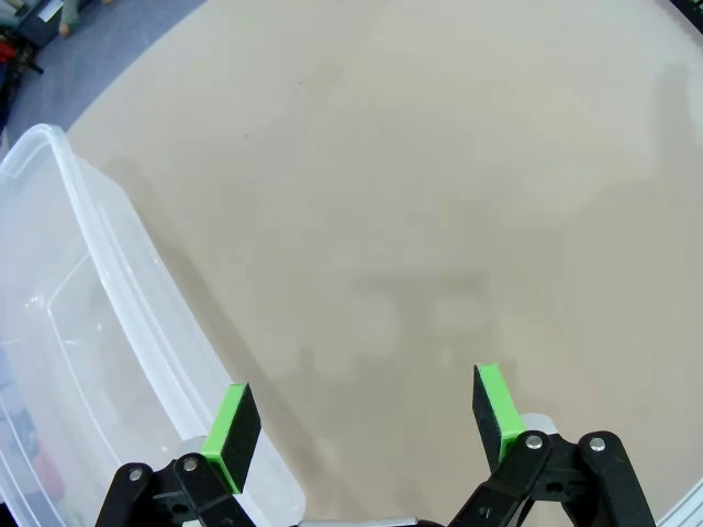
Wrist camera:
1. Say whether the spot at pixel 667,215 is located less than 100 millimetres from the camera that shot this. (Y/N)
N.
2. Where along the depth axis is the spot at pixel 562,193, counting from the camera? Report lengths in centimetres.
Looks like 24.0 centimetres.
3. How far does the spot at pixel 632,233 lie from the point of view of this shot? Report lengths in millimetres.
It's 228 millimetres away.
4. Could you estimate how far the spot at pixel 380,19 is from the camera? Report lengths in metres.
The depth is 0.277 metres.
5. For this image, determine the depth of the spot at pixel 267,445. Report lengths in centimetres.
24.6 centimetres or so.
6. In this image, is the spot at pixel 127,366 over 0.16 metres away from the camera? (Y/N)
Y.
